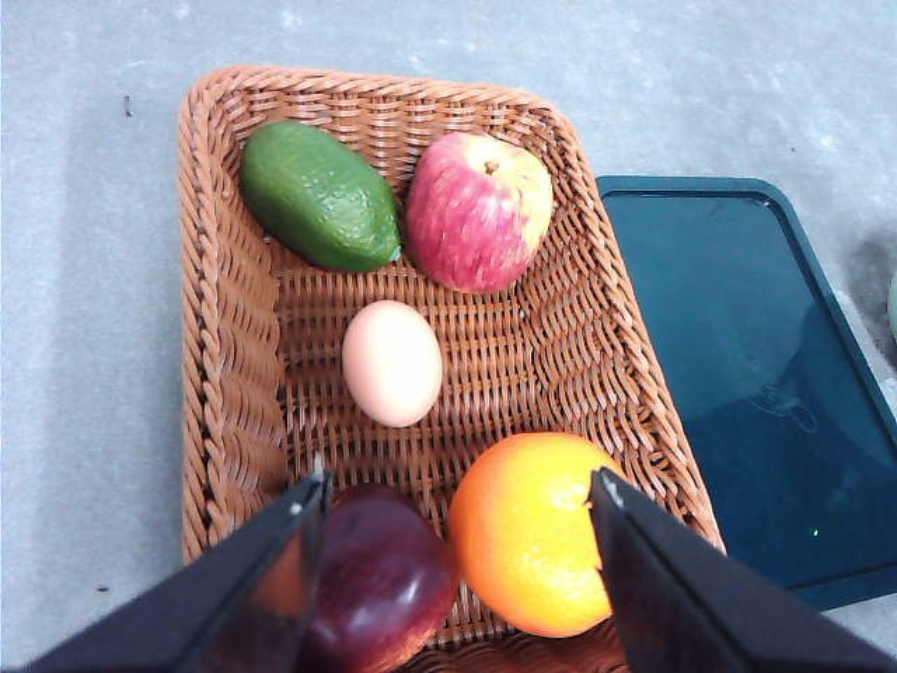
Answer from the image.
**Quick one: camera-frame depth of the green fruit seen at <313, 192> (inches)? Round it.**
11

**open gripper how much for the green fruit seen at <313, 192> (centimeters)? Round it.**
5

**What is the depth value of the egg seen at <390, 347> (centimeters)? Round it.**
27

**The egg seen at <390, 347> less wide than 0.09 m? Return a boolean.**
True

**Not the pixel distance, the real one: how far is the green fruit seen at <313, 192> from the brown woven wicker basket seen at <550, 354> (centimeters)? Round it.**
14

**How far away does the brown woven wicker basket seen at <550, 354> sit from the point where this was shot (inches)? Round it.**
13

